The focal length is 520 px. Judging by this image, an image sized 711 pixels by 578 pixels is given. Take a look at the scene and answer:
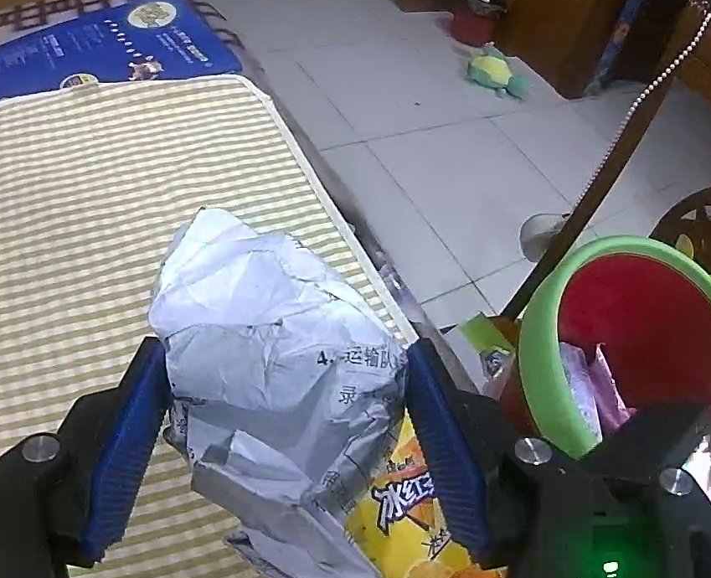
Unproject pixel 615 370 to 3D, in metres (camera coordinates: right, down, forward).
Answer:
(0.254, 0.085, 0.455)

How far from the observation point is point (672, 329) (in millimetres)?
405

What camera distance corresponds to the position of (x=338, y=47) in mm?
1946

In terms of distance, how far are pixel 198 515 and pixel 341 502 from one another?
176 mm

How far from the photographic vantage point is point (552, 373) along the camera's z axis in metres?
0.28

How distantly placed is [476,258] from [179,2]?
3.696 ft

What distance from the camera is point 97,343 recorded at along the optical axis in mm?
283

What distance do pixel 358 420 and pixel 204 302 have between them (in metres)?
0.04

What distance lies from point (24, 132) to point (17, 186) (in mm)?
61

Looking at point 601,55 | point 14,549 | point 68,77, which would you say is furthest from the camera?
point 601,55

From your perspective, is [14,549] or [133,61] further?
[133,61]

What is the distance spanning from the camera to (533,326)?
0.32 metres

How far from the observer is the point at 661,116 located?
2311 mm

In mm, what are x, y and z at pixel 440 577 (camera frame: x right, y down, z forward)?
(44, 139, 218)

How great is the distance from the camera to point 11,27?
1.484 ft

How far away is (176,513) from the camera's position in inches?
9.55

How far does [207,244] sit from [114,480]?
2.33 inches

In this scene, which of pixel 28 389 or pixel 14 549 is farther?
pixel 28 389

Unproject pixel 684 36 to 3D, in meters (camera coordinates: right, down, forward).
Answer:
(0.402, -0.274, 0.462)

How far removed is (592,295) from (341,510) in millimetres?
358

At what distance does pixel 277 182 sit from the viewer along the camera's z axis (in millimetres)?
388

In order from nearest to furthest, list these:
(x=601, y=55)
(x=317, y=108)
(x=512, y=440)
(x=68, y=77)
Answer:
(x=512, y=440)
(x=68, y=77)
(x=317, y=108)
(x=601, y=55)

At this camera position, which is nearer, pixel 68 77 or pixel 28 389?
pixel 28 389
